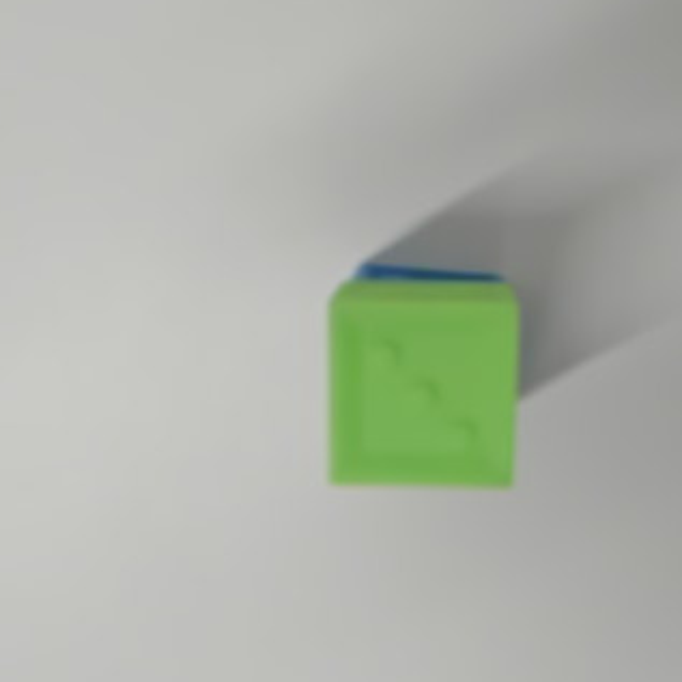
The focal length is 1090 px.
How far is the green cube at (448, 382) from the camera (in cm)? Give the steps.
True span ≈ 5.2 cm
Opposite edges: (332, 382), (517, 382)
Span in the image = 517 - 332 = 185 px
Depth = focal length · true span / span in the image = 1090 · 5.2 / 185 = 30.6 cm
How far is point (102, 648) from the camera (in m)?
0.447
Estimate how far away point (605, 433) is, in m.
0.419
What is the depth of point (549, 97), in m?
0.384
